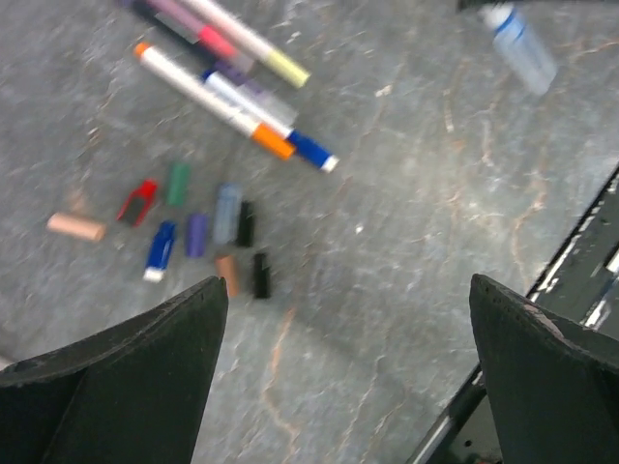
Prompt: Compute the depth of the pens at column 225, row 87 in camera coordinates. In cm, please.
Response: 29.8 centimetres from the camera.

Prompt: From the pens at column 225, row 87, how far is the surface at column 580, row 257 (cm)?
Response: Close to 33.4 centimetres.

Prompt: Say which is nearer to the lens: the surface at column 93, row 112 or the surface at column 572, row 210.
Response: Going with the surface at column 93, row 112.

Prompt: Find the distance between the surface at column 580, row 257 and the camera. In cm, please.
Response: 35.6 centimetres, roughly.

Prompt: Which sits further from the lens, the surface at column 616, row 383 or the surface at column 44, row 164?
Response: Looks like the surface at column 44, row 164.

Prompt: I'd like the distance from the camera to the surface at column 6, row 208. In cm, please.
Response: Maybe 29.8 centimetres.

